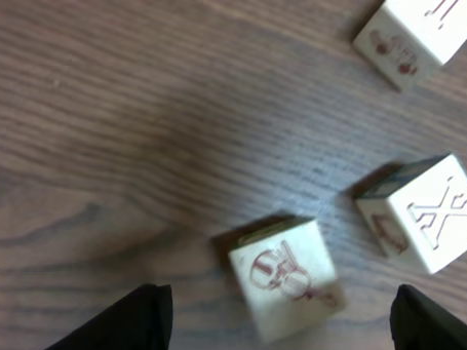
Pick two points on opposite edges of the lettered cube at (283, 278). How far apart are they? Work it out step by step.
True size ≈ 2.9 cm
Edges: (244, 294), (331, 260)
Apparent size = √((331 − 244)² + (294 − 260)²) = 93 px
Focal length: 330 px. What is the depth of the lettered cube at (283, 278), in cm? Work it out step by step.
Distance = focal length × true size / apparent size = 330 × 2.9 / 93 = 10.3 cm
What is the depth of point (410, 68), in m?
0.13
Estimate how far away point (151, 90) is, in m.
0.13
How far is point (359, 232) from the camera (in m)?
0.14
